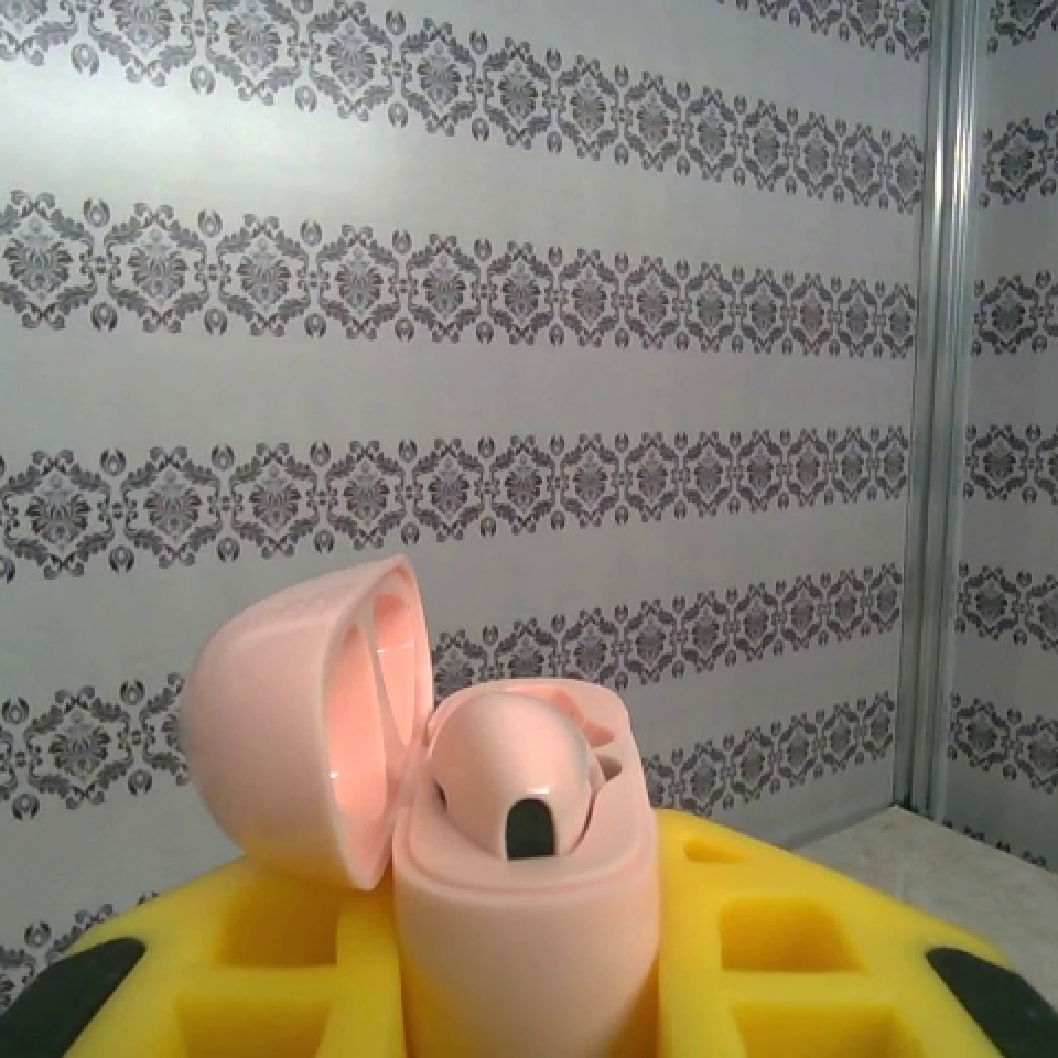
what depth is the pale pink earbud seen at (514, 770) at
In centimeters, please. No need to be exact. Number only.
6
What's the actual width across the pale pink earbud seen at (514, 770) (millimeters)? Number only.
14
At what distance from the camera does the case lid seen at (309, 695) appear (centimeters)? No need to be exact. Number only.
6
